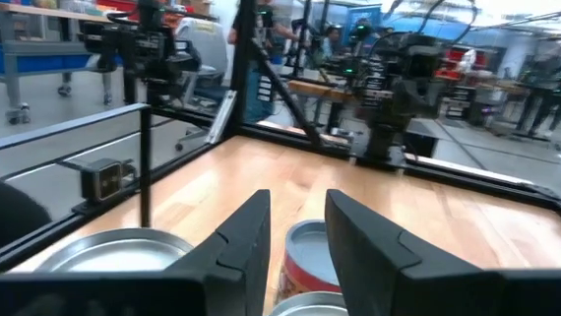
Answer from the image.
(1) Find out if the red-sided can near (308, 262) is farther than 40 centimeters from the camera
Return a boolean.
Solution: false
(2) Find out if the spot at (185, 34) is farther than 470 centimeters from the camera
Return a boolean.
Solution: false
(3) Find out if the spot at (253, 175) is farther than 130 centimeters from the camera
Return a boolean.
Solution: false
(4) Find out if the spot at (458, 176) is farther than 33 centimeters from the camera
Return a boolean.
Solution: true
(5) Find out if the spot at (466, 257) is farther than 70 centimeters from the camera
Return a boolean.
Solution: false
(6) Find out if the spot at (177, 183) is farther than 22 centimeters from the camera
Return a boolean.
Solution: true
